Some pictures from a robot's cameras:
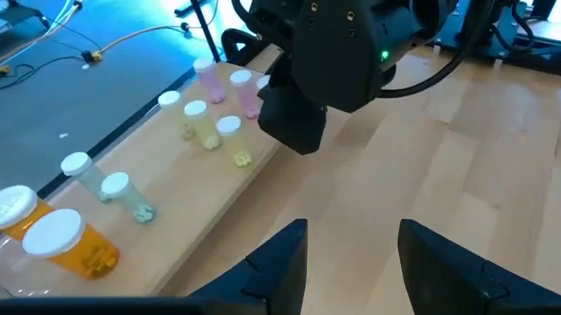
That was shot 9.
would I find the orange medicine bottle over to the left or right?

left

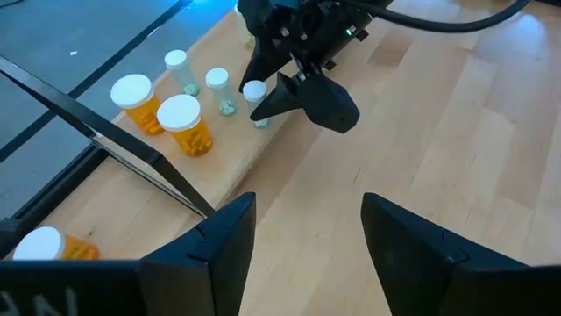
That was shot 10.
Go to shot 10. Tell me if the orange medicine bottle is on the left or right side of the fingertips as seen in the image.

left

